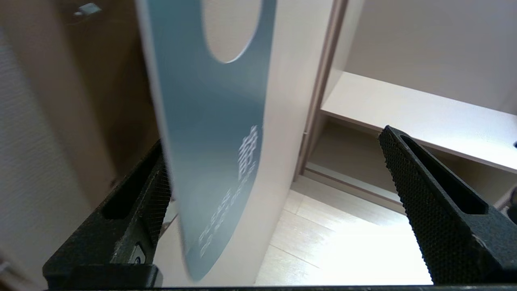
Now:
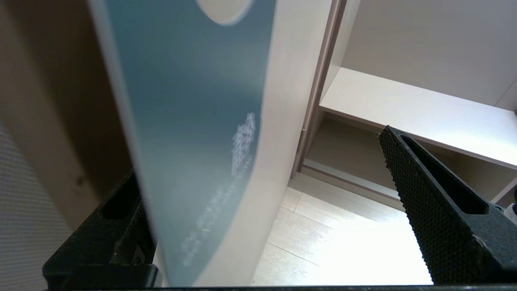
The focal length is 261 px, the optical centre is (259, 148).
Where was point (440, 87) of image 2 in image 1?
[442, 91]
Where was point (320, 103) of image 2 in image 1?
[322, 107]
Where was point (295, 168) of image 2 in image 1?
[297, 171]
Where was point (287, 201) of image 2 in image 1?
[289, 204]
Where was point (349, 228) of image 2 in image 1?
[351, 231]
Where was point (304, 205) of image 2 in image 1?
[306, 207]
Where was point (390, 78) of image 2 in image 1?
[392, 82]
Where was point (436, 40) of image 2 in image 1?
[438, 45]
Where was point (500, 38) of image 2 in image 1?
[502, 43]
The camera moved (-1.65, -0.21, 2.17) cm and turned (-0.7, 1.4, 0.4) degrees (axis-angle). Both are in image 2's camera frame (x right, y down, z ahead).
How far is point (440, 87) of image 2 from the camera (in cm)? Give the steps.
Same point in image 1: (442, 91)
Lens distortion: small
Without the rotation = (442, 91) rotated by (0.7, -1.4, -0.4) degrees = (433, 87)
Parallax in x = 433 - 440 = -7 px, too small to triangulate
Depth by eye ≈ 123.2 cm
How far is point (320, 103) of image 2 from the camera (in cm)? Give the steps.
Same point in image 1: (322, 107)
Lens distortion: small
Without the rotation = (322, 107) rotated by (0.7, -1.4, -0.4) degrees = (315, 104)
Parallax in x = 315 - 320 = -5 px, too small to triangulate
Depth by eye ≈ 112.0 cm
